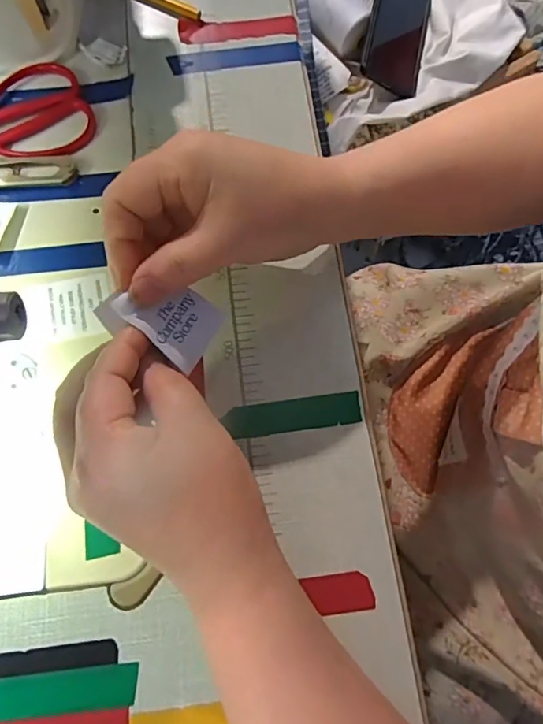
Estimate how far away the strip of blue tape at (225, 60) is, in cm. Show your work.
Edges: (169, 66), (301, 50)
Physical size ~ 9.2 cm
Apparent size = sqrt((301 - 169)**2 + (66 - 50)**2) = 133 px
Focal length ~ 510 px
Depth = focal length * physical size / apparent size = 510 * 9.2 / 133 = 35.3 cm
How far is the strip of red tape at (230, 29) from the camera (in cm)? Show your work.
Edges: (178, 32), (297, 28)
Physical size ~ 8.4 cm
Apparent size = sqrt((297 - 178)**2 + (32 - 28)**2) = 119 px
Depth = focal length * physical size / apparent size = 510 * 8.4 / 119 = 36.0 cm
